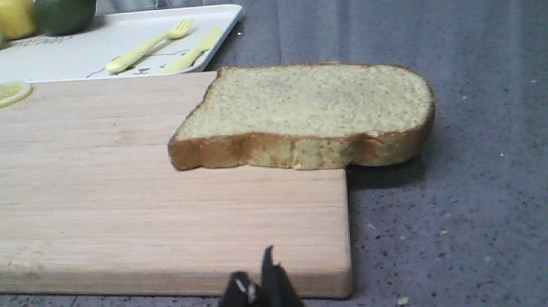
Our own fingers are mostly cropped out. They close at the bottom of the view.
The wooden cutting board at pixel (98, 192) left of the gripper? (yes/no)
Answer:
yes
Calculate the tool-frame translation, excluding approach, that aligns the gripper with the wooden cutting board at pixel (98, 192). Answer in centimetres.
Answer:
8.7 cm left and 2.2 cm down
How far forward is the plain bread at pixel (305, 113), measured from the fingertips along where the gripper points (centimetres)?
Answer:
around 15.9 cm
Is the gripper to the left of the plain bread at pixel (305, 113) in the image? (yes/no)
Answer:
yes
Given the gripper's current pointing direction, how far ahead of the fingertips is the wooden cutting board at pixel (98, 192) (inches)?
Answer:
around 5.2 in
